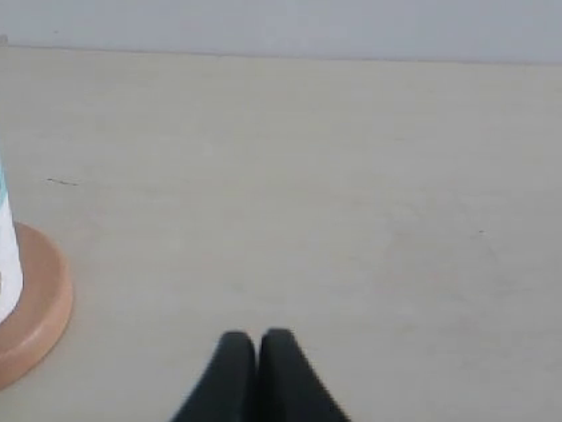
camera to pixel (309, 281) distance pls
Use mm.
About 390 millimetres from the camera.
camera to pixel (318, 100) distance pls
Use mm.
About 590 millimetres from the camera.
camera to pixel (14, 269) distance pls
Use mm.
About 320 millimetres from the camera.
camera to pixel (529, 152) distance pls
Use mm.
About 535 millimetres from the camera.
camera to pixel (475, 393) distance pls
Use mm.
About 331 millimetres from the camera.
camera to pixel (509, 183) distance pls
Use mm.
About 493 millimetres from the camera.
